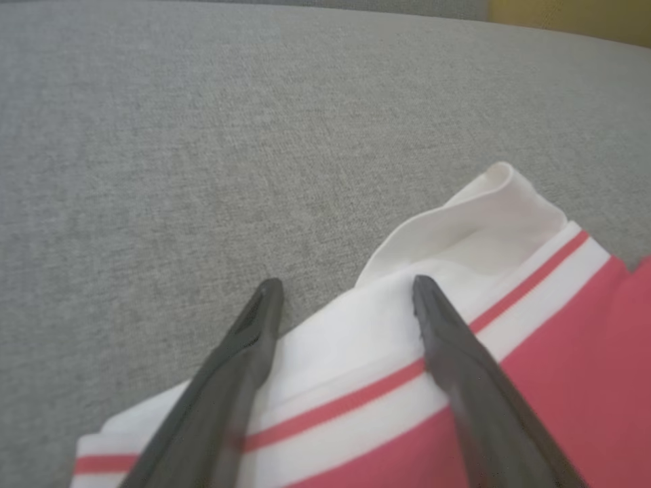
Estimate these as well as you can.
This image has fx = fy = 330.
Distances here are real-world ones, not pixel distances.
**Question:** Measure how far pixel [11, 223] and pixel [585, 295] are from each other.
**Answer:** 19.0cm

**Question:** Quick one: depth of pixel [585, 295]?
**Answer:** 11.4cm

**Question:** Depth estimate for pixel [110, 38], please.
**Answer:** 15.1cm

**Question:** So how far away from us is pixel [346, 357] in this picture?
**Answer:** 9.1cm

